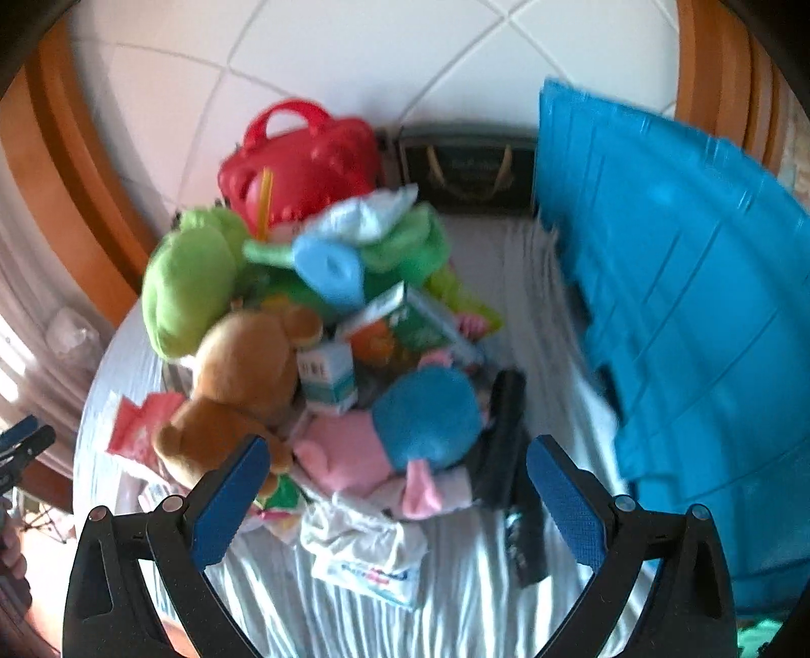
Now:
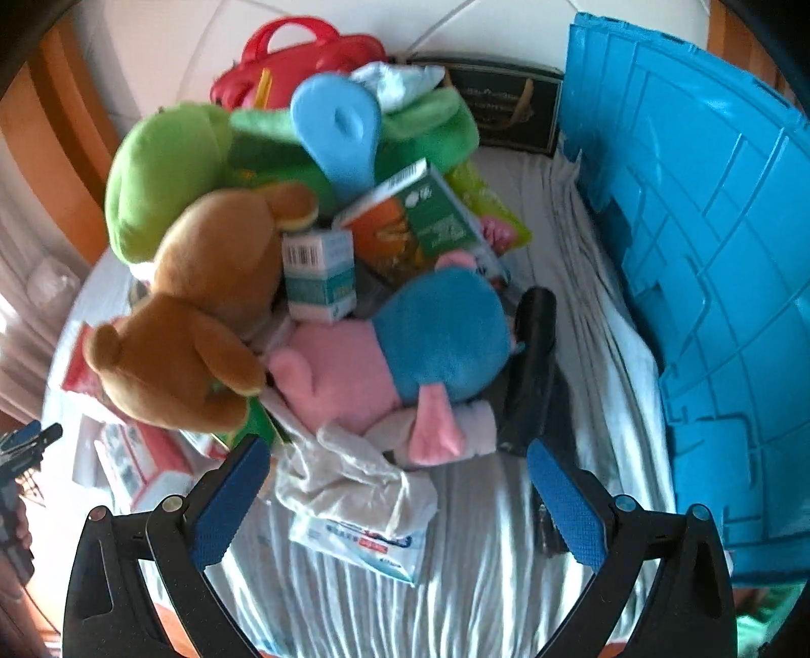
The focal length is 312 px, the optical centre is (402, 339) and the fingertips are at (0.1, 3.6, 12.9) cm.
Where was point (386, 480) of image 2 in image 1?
[386, 530]
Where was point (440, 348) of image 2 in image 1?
[423, 432]
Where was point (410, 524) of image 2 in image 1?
[404, 561]
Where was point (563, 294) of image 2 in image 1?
[536, 365]
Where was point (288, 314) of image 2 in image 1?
[306, 408]
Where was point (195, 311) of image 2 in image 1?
[234, 411]
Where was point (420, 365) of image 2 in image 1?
[407, 445]
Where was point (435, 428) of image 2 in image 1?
[421, 491]
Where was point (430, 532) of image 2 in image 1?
[423, 568]
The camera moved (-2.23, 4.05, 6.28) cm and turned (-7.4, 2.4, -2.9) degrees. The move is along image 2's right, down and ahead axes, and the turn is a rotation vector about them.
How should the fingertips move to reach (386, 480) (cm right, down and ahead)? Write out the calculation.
Same point in image 1: (386, 530)
Lens distortion: too large to triangulate
Depth ≈ 20.3 cm
Right of the camera ≈ -1.1 cm
Down from the camera ≈ 9.9 cm
From the fingertips = (right, down, depth) − fingertips = (-1.1, 9.9, 20.3) − (0.1, 3.6, 12.9) = (-1.2, 6.3, 7.4) cm
If I closed now, would that point be between the fingertips? no
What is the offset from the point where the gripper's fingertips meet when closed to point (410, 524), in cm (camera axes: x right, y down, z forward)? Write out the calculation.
Same point in image 1: (404, 561)
Lens distortion: too large to triangulate
Depth ≈ 18.8 cm
Right of the camera ≈ 0.5 cm
Down from the camera ≈ 12.7 cm
From the fingertips = (right, down, depth) − fingertips = (0.5, 12.7, 18.8) − (0.1, 3.6, 12.9) = (0.4, 9.1, 5.9) cm
If I closed now, would that point be between the fingertips? no
